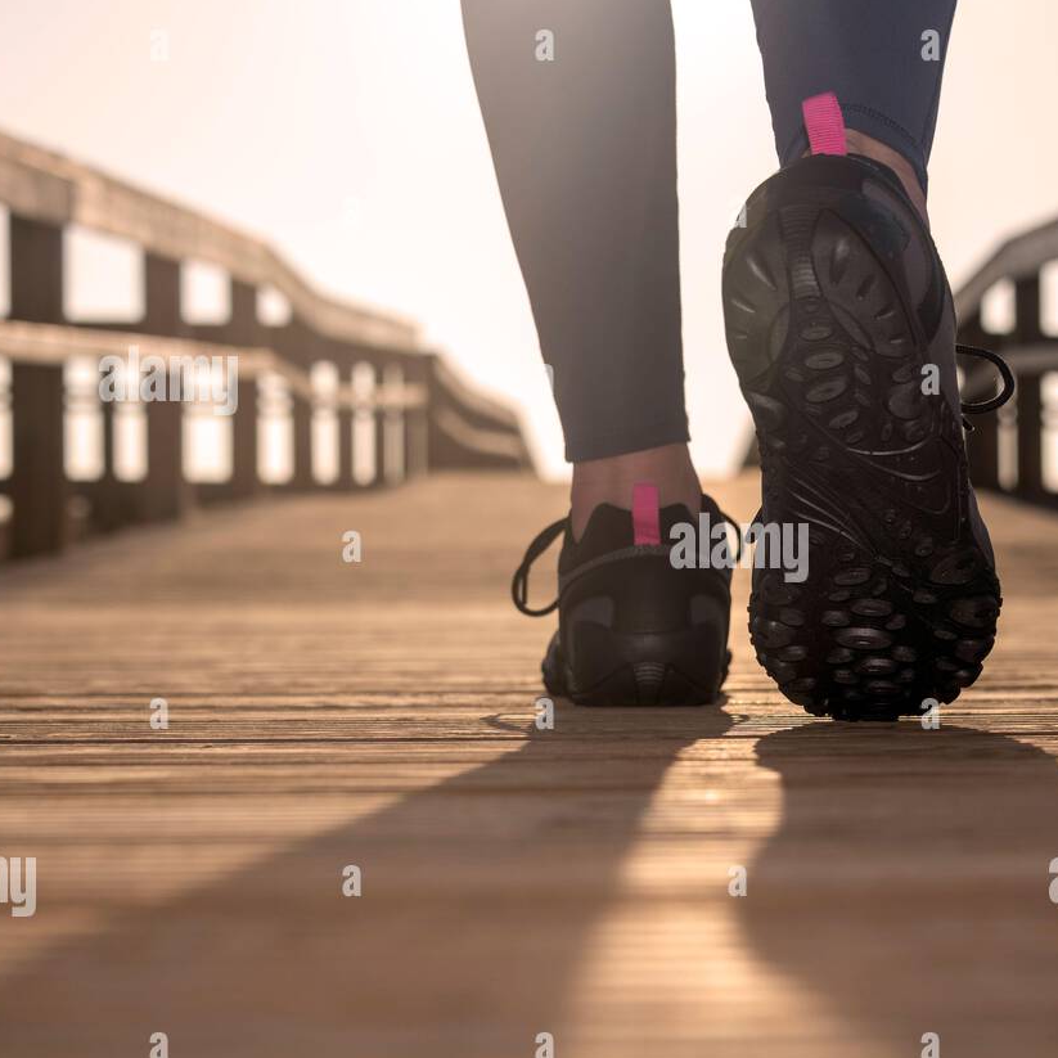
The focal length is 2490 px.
Question: What's the black sneaker @ 858,442's width?
Answer: Best guess: 0.108 m.

